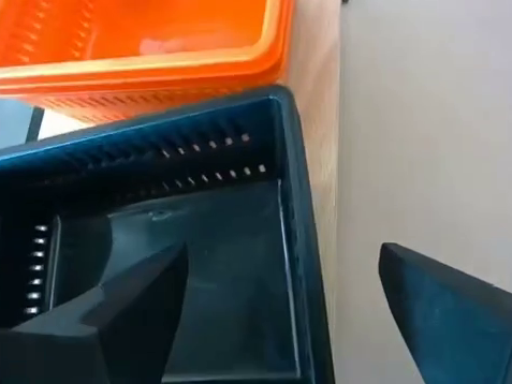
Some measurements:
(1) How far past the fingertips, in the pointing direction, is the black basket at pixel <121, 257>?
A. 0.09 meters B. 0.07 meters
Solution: B.
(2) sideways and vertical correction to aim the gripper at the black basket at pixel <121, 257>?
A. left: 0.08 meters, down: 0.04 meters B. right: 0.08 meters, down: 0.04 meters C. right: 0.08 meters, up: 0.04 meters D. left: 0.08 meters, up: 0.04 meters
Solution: A.
